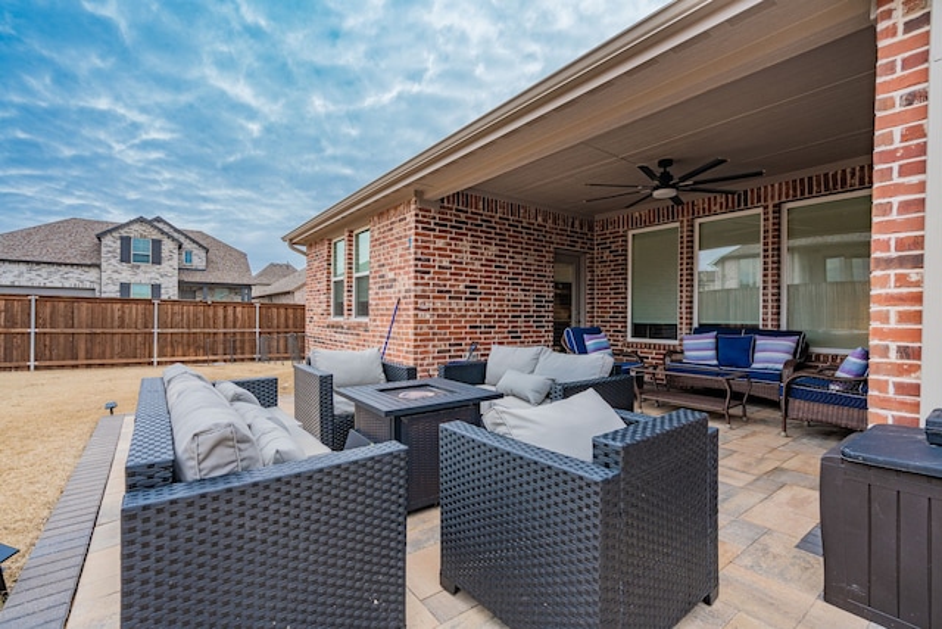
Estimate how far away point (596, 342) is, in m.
5.703
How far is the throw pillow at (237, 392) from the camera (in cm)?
248.8
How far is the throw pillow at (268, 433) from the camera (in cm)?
147.3
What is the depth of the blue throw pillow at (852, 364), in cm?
371.3
